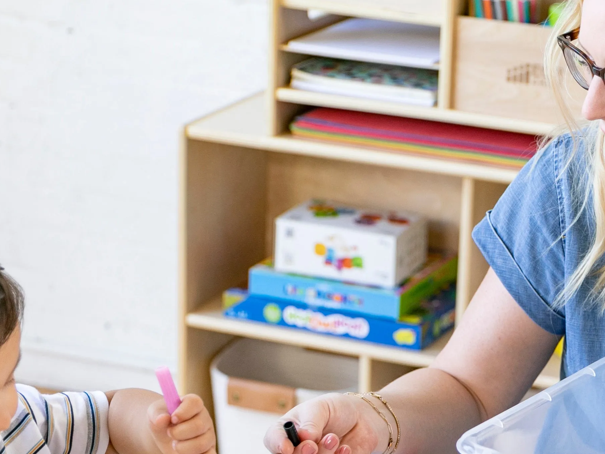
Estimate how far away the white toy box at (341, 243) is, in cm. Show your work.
Edges: (275, 234), (427, 252)
Actual size ≈ 28.8 cm
Size in pixels = √((427 - 275)² + (252 - 234)²) = 153 px
Focal length ≈ 1290 px
Depth = focal length × actual size / size in pixels = 1290 × 28.8 / 153 = 242.8 cm
